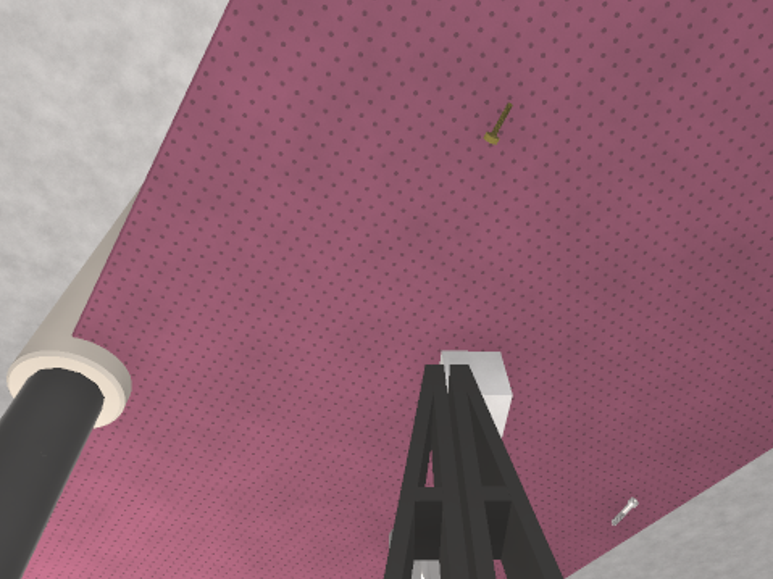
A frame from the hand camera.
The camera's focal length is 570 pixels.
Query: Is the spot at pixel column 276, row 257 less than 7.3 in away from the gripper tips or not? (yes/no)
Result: no
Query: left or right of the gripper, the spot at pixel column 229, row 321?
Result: Left for the spot at pixel column 229, row 321.
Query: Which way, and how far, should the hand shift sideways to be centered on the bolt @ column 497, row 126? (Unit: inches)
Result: 2.2 in to the right or so.
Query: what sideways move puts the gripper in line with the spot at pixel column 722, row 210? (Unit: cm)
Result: For the spot at pixel column 722, row 210: 22.4 cm to the right.
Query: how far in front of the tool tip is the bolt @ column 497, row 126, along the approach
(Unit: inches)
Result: I'd say 10.6 in.
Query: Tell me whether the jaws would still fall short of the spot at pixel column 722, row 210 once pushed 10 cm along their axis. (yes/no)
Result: yes
